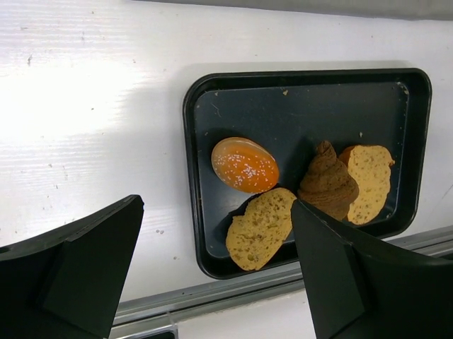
Q: Which has the bigger maximum extent, the grainy slice at (258, 232) or the sesame-flecked orange bun?
[A] the sesame-flecked orange bun
[B] the grainy slice
A: B
Q: how wide would u say the grainy slice at (258, 232) is
[A] 0.095 m
[B] 0.058 m
A: B
Q: How wide must the gripper open to fit around the sesame-flecked orange bun?
[A] 0.054 m
[B] 0.471 m
[C] 0.111 m
[D] 0.228 m
A: A
Q: Which one is deeper in the image, the sesame-flecked orange bun or the black tray?
[A] the black tray
[B] the sesame-flecked orange bun
A: A
Q: Please tell me the depth of the grainy slice at (258, 232) as seen from the camera.
[A] 0.332 m
[B] 0.178 m
[C] 0.095 m
A: A
